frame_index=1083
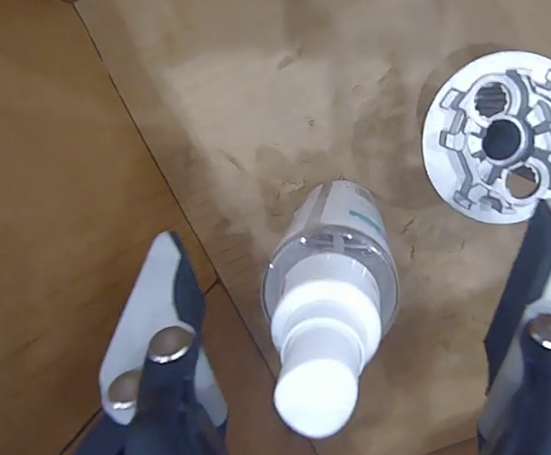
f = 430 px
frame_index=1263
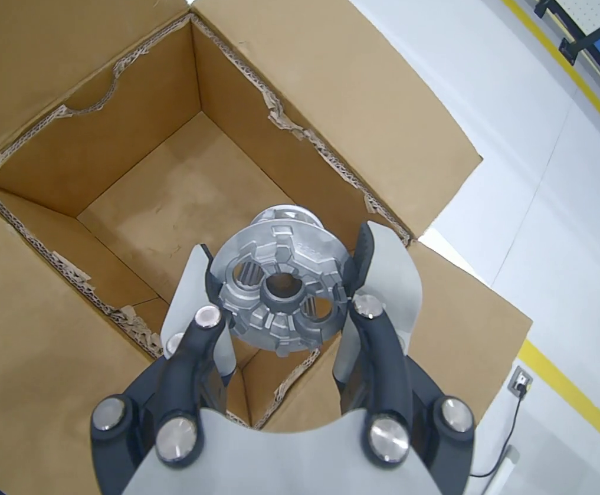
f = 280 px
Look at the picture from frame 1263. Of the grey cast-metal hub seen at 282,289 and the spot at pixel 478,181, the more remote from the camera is the spot at pixel 478,181.
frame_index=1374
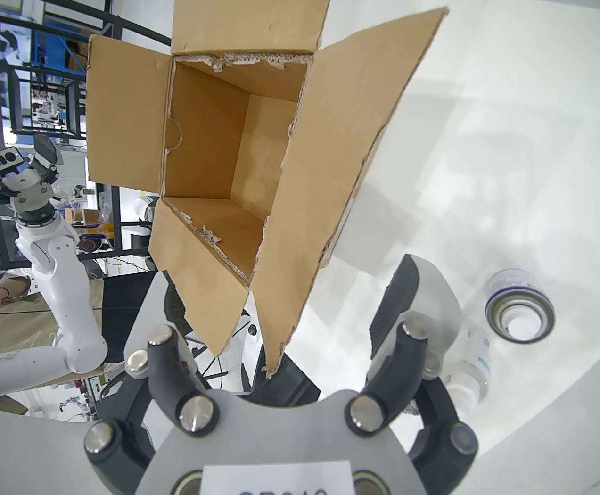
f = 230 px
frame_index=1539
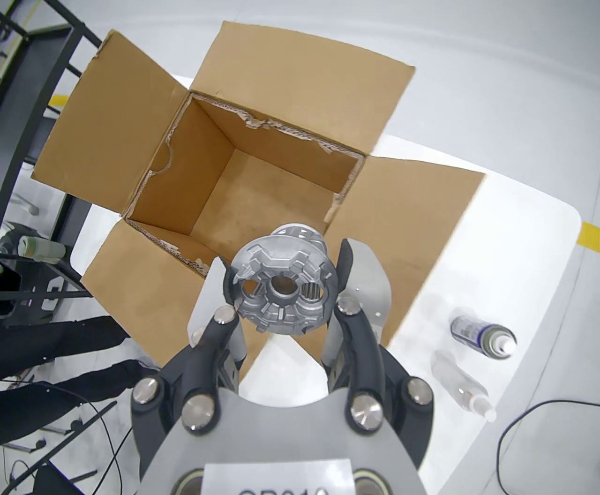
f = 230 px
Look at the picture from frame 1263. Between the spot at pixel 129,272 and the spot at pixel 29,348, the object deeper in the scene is the spot at pixel 129,272.
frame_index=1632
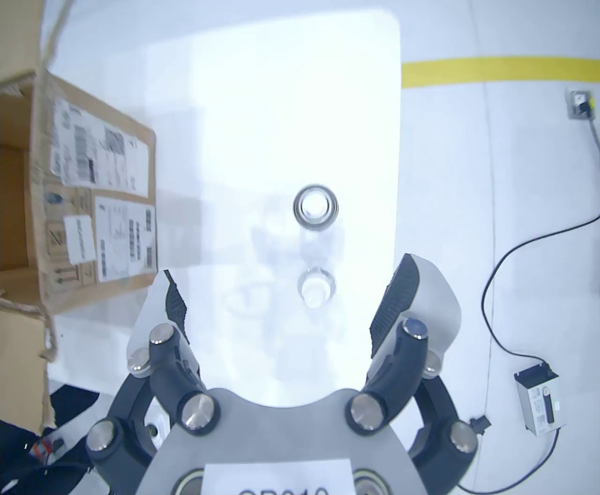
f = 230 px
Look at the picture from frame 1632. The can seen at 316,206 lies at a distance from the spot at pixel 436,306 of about 14 cm.
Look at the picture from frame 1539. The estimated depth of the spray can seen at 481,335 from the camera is 28 cm.
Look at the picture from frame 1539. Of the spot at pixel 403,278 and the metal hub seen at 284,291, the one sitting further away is the spot at pixel 403,278.
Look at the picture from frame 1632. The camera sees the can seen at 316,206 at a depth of 21 cm.
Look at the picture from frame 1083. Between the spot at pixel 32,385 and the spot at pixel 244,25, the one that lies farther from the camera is the spot at pixel 244,25.
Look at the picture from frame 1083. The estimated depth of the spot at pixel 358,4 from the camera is 18 cm.
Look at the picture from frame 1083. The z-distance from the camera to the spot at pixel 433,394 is 23 cm.
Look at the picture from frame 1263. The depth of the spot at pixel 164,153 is 37 cm.
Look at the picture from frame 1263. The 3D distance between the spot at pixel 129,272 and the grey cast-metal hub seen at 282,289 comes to 29 cm.
